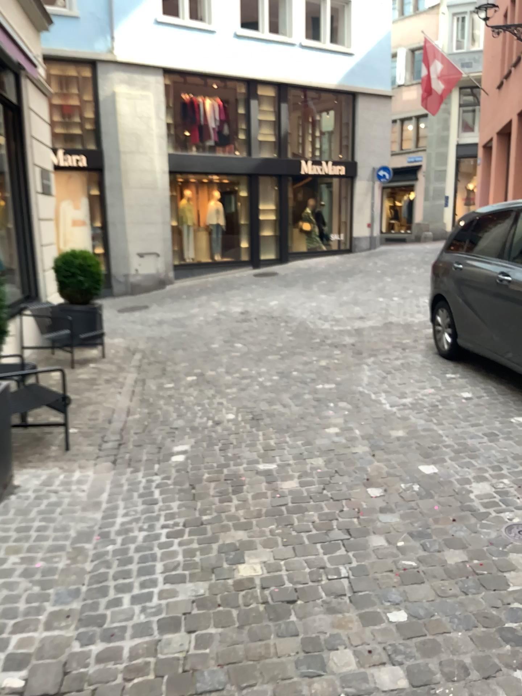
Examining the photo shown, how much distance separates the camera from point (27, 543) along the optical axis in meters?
2.85

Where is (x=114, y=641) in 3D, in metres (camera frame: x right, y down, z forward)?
(-0.53, 1.09, 2.13)

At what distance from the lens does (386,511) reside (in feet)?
9.59

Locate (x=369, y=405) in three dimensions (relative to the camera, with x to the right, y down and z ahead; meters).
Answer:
(0.86, 0.51, 4.61)

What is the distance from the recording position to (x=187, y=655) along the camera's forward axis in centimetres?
204

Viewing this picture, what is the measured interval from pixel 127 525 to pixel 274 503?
2.50 feet

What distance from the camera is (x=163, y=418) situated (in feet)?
15.3

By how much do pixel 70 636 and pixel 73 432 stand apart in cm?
245

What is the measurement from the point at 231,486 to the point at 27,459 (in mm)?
1515

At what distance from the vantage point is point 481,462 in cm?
341

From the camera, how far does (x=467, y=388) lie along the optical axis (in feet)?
15.8

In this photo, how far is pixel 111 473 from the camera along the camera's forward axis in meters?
3.68

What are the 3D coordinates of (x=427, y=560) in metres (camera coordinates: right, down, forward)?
(0.70, 0.92, 2.47)

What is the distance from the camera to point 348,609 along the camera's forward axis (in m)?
2.20

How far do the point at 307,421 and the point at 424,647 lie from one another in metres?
2.42

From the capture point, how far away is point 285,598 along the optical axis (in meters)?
2.29

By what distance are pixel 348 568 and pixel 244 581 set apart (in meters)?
0.43
